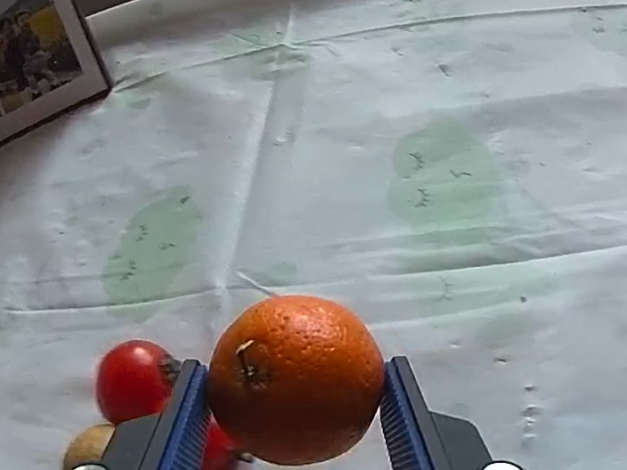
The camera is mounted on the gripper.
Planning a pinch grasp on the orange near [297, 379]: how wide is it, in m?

0.037 meters

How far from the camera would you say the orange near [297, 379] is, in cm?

10.5 centimeters

